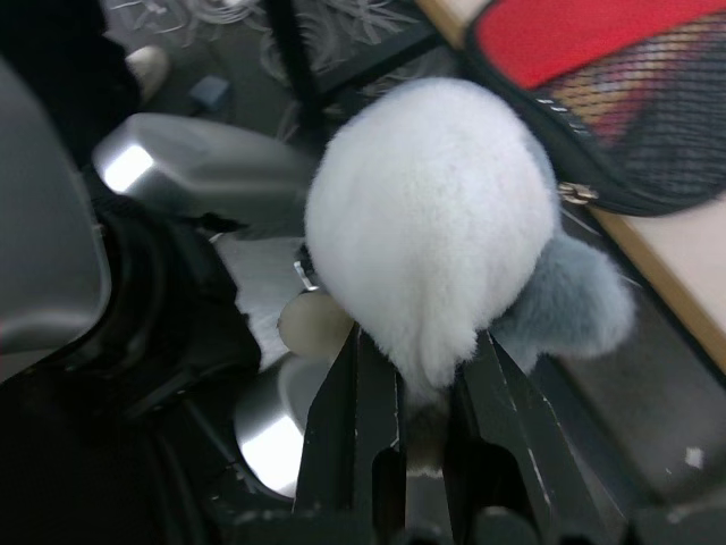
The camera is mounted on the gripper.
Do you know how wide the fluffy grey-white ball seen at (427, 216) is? 4.5 cm wide.
